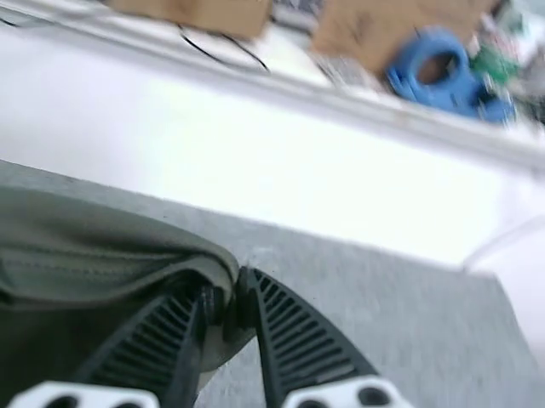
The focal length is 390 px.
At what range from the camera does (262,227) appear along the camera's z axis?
0.578m

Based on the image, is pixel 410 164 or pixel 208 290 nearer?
pixel 208 290

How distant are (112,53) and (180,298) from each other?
51.4cm

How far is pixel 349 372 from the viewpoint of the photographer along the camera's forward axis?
82 millimetres

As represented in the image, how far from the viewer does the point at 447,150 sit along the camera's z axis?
0.510 meters

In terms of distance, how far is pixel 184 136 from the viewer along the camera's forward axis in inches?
22.34

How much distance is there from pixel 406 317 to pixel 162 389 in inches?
19.35

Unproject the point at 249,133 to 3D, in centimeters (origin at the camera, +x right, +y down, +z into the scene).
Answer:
(-2.4, -9.6, 55.3)

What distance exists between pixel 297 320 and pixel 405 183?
495 millimetres

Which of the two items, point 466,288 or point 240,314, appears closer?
point 240,314

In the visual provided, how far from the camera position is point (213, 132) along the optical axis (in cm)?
55.9

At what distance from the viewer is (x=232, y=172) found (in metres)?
0.589

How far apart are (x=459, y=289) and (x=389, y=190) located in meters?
0.180

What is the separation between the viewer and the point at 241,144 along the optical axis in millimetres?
563

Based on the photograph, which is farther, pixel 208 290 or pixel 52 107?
pixel 52 107

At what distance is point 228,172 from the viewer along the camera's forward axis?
590mm

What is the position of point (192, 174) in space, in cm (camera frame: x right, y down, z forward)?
(-11.4, -4.0, 59.5)

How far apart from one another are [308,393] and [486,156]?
20.47 inches

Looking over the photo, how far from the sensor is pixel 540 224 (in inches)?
21.54

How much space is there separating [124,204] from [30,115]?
0.650 feet

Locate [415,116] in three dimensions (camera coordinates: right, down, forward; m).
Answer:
(0.190, -0.107, 0.497)
